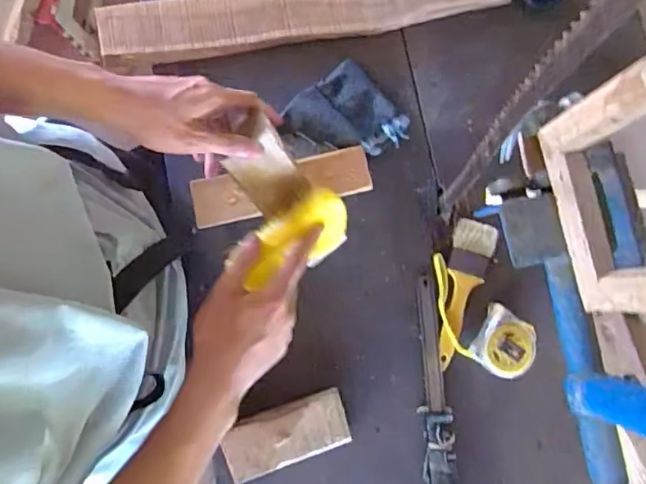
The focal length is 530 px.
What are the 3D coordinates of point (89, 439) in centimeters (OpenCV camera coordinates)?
(-16.0, 13.5, 37.5)

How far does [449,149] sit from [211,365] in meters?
0.396

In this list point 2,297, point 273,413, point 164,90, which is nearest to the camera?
point 2,297

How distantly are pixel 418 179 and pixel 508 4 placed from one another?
0.258 meters

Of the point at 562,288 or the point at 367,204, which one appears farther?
the point at 367,204

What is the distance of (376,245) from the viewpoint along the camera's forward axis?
2.127ft

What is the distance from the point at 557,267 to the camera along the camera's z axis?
40.8 cm

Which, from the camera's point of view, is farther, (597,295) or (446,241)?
(446,241)

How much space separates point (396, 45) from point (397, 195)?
0.630 ft

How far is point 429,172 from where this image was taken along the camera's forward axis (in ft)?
2.140

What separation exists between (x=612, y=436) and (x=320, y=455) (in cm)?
32.6

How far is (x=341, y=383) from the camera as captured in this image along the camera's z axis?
62.4cm

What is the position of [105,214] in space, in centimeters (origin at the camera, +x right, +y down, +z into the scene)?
(-17.6, -2.2, 42.9)

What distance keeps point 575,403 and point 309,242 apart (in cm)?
25.5

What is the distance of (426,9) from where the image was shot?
0.657 metres

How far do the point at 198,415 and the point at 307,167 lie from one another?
29.3 cm

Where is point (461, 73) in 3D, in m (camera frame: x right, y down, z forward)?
(0.176, -0.215, 0.662)

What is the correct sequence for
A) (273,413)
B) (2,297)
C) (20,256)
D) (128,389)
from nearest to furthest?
(2,297) → (20,256) → (128,389) → (273,413)

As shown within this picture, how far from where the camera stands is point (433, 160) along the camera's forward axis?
65.6 centimetres

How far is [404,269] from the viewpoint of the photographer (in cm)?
64.4

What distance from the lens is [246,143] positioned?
1.505 ft

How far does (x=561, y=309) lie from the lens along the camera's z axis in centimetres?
41.5

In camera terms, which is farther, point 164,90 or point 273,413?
point 273,413
